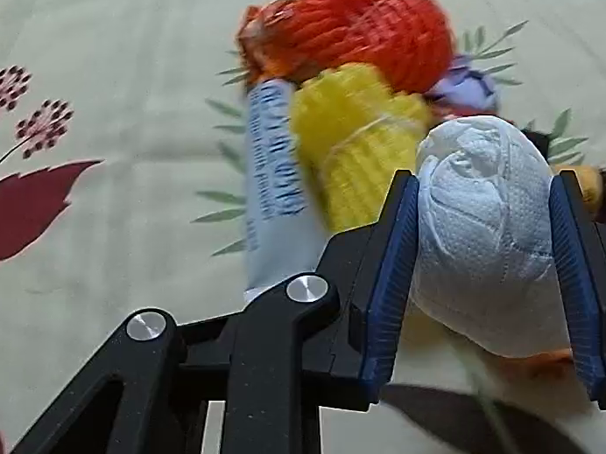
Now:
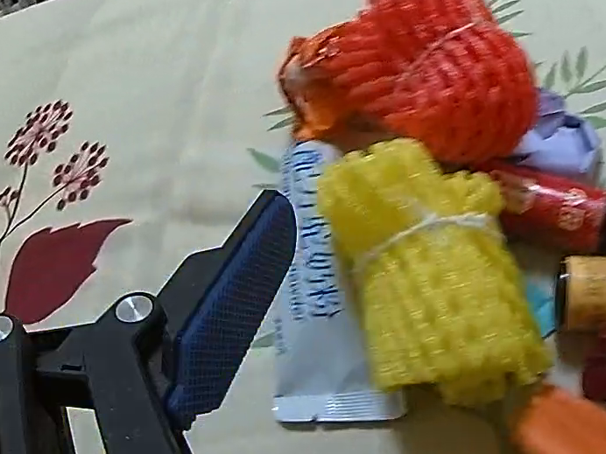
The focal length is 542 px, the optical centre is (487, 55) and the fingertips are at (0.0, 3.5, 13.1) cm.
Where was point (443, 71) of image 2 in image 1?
[388, 19]
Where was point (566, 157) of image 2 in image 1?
[472, 98]
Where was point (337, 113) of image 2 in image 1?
[291, 62]
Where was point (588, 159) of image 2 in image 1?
[489, 101]
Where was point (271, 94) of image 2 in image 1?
[224, 56]
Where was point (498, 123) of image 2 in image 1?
[427, 60]
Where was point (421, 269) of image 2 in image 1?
[380, 151]
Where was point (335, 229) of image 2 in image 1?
[302, 139]
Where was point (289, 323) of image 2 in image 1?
[260, 222]
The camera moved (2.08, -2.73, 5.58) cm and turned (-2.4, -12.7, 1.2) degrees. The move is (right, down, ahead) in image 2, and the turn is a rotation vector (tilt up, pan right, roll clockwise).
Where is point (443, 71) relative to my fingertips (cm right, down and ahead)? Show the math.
Match in image 1: (388, 19)
Lens distortion: small
Without the rotation = (388, 19) rotated by (2.4, 12.7, -1.2) degrees = (508, -2)
Disparity in y = -2 - 71 = -73 px
Pixels from centre = -2 - 55 = -57 px
Depth = (focal length * move down - pixels from centre * move ahead) / disparity = (542 * (-2.73) - (-57) * 5.58) / (-73) = (-1479.66 - (-318.06)) / (-73) = -1161.6 / (-73) = 15.9 cm
Right of the camera = (x - centre x) * depth / focal length = (443 - 487) * 15.9 / 542 = -1.3 cm
Down from the camera = (y - centre y) * depth / focal length = (71 - 55) * 15.9 / 542 = 0.5 cm
From the fingertips = (right, down, depth) - fingertips = (-1.3, 0.5, 15.9) - (0.0, 3.5, 13.1) = (-1.3, -3.0, 2.8) cm
Is that point where the fingertips would close? no
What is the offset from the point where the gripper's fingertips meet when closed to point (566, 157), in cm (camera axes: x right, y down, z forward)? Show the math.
Match in image 1: (472, 98)
Lens distortion: small
Without the rotation = (472, 98) rotated by (2.4, 12.7, -1.2) degrees = (594, 75)
Disparity in y = 75 - 157 = -82 px
Pixels from centre = 75 - 55 = 20 px
Depth = (focal length * move down - pixels from centre * move ahead) / disparity = (542 * (-2.73) - 20 * 5.58) / (-82) = (-1479.66 - 111.6) / (-82) = -1591.26 / (-82) = 19.4 cm
Right of the camera = (x - centre x) * depth / focal length = (566 - 487) * 19.4 / 542 = 2.8 cm
Down from the camera = (y - centre y) * depth / focal length = (157 - 55) * 19.4 / 542 = 3.7 cm
From the fingertips = (right, down, depth) - fingertips = (2.8, 3.7, 19.4) - (0.0, 3.5, 13.1) = (2.8, 0.2, 6.3) cm
Is that point where the fingertips would close? no
